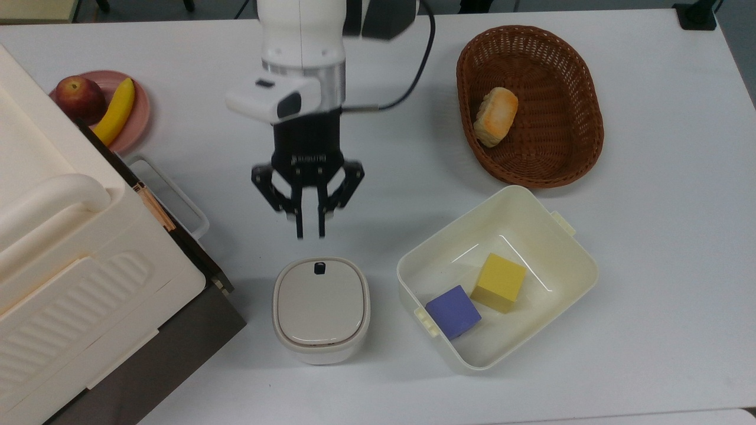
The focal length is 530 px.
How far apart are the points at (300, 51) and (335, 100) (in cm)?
6.4
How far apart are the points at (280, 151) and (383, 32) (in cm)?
18.2
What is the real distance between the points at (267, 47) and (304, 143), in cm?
10.4
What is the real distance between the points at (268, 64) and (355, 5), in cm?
12.0
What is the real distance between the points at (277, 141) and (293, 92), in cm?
8.7
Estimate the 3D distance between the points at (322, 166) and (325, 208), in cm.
5.9
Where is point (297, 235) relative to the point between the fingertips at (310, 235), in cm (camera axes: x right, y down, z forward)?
-1.3, -0.1, -1.6
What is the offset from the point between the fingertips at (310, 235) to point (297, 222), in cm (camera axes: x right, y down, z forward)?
-1.2, -1.7, -2.6
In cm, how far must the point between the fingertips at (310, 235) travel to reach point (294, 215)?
4.5
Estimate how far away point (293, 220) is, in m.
0.65
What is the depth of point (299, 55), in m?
0.51
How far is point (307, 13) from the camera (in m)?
0.49
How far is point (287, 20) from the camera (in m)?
0.50
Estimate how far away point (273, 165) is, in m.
0.61
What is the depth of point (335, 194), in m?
0.66
